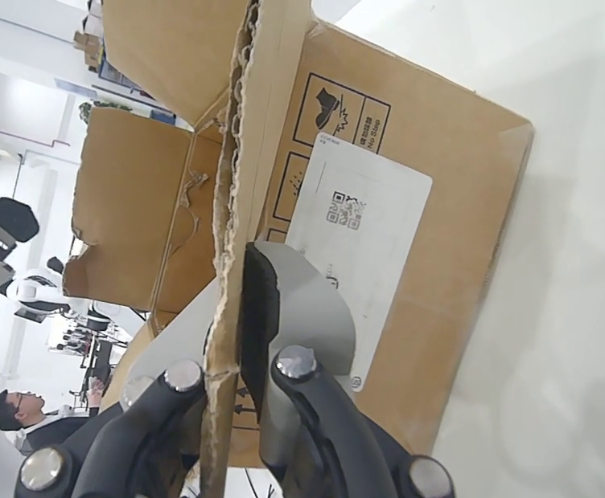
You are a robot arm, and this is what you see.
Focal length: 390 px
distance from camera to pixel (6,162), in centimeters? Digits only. 678.1
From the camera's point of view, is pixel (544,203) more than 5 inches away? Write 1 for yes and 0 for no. 1
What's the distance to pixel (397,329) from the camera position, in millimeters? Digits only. 216
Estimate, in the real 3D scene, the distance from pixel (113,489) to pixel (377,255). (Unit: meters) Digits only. 0.167
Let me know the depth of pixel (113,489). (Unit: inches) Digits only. 2.2
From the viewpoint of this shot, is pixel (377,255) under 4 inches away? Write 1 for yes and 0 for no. 0
